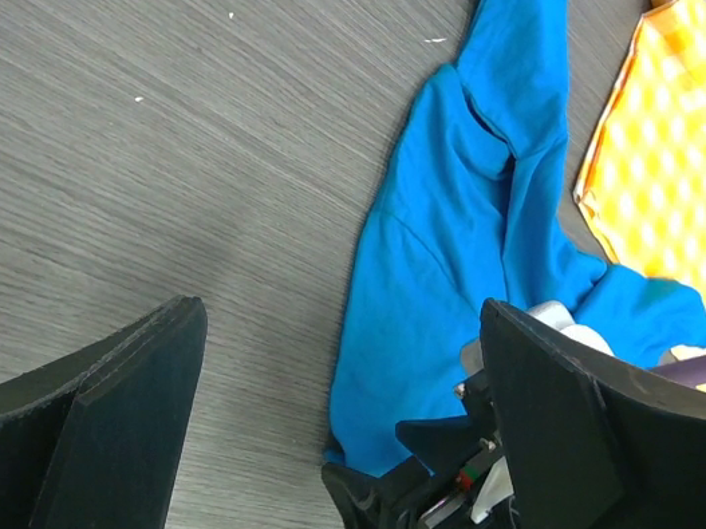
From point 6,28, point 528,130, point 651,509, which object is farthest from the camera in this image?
point 528,130

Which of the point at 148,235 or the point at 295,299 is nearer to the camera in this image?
the point at 148,235

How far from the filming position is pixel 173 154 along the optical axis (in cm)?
26.2

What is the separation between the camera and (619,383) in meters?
0.087

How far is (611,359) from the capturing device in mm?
101

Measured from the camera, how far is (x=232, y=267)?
0.924 ft

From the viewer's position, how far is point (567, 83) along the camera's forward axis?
38.5 cm

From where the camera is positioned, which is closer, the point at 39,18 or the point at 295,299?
the point at 39,18

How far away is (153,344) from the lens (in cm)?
11.0

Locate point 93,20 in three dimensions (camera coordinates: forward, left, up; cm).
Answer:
(23.9, 12.1, 11.3)

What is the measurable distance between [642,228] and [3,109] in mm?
562

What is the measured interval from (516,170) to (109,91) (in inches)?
10.67

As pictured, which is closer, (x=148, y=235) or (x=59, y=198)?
(x=59, y=198)

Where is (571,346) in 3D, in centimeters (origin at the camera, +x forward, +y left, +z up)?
(10.8, -4.5, -1.7)

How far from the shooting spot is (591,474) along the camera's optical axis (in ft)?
0.277

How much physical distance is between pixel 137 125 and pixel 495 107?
0.806 ft

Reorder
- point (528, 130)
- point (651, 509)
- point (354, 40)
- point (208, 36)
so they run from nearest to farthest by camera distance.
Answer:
point (651, 509) → point (208, 36) → point (354, 40) → point (528, 130)

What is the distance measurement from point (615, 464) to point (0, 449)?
82mm

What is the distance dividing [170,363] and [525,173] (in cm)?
32.1

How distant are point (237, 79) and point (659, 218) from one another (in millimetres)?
501

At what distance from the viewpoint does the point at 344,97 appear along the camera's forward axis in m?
0.325

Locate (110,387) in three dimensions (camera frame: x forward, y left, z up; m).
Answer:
(0.090, 0.042, -0.021)

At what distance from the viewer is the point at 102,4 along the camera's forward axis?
242mm
